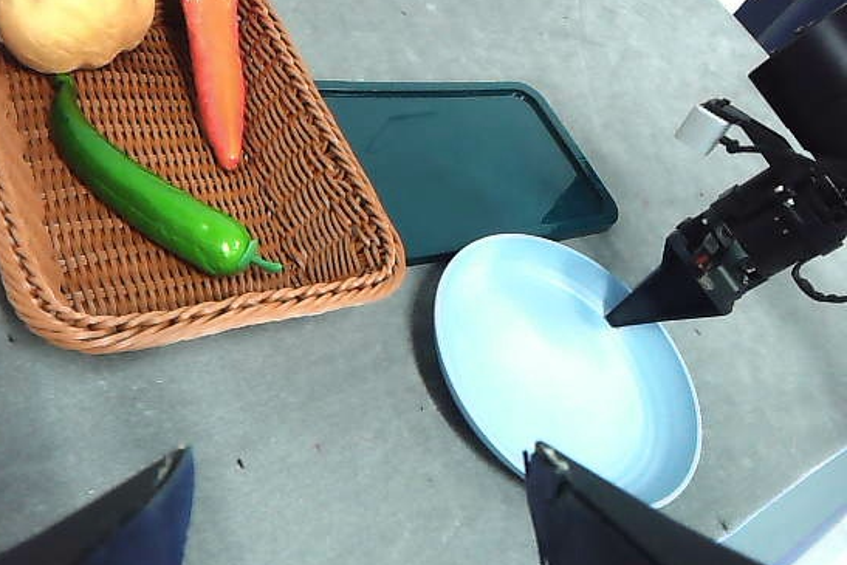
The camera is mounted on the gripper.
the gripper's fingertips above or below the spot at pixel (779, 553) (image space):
above
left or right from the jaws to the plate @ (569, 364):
right
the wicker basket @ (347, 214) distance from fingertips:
0.28 metres
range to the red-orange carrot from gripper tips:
0.36 metres
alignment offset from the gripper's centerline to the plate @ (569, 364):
right 0.14 metres / down 0.11 metres
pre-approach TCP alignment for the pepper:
left 0.11 metres / up 0.01 metres
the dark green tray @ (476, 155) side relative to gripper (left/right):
right
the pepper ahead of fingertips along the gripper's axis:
0.25 metres
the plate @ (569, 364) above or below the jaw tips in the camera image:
above
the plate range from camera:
0.46 metres
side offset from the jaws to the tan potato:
left 0.16 metres
